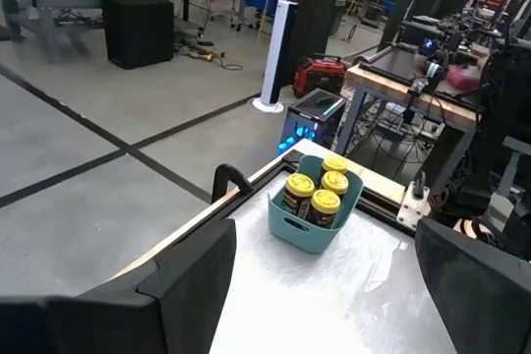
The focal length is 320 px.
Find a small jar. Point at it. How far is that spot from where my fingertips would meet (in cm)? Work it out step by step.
Where the fingertips would meet: at (329, 235), depth ≈ 11.0 cm
Small jar: at (299, 186), depth ≈ 54.5 cm
Forward = object depth − fingertip depth = 54.5 − 11.0 = 43.5 cm
Right of the fingertips ≈ -1.1 cm
Down from the fingertips ≈ -0.8 cm
Straight-line distance = √(forward² + right² + down²) = √(43.5² + (-1.1)² + (-0.8)²) = 43.5 cm
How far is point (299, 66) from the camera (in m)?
3.326
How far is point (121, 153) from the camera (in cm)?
200.5
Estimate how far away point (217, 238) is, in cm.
8.7
